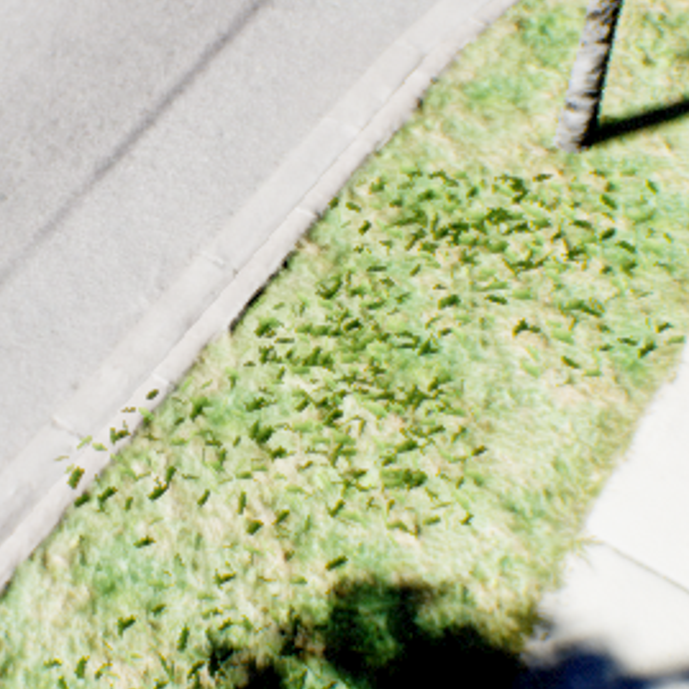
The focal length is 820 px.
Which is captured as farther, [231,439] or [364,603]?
[231,439]

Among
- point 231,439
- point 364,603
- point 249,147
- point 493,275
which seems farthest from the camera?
point 249,147

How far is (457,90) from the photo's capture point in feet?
17.6

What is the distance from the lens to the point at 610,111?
5.17m

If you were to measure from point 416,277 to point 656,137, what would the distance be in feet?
5.34

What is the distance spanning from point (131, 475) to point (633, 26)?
4176 mm

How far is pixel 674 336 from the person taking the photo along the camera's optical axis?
14.0ft

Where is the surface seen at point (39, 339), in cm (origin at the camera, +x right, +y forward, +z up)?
(-179, 457, 3)

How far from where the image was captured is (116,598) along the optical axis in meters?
3.64

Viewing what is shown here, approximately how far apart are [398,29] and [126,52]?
2009 millimetres

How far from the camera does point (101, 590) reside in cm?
366

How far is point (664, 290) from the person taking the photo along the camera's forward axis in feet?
14.6

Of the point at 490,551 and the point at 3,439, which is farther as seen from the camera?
the point at 3,439

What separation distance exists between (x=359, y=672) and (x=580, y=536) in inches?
43.1

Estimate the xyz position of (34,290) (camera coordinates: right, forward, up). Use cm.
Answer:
(-191, 477, 33)

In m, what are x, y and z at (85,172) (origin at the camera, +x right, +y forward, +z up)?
(-1.76, 5.30, 1.17)

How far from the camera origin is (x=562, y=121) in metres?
4.89

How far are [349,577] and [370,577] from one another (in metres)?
0.09

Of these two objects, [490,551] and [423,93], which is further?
[423,93]

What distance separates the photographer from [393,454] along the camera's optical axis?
3.99 metres

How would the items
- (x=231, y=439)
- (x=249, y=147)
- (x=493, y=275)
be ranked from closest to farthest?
1. (x=231, y=439)
2. (x=493, y=275)
3. (x=249, y=147)

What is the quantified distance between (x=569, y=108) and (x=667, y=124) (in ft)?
2.13

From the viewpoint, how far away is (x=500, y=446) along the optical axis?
4.02 metres
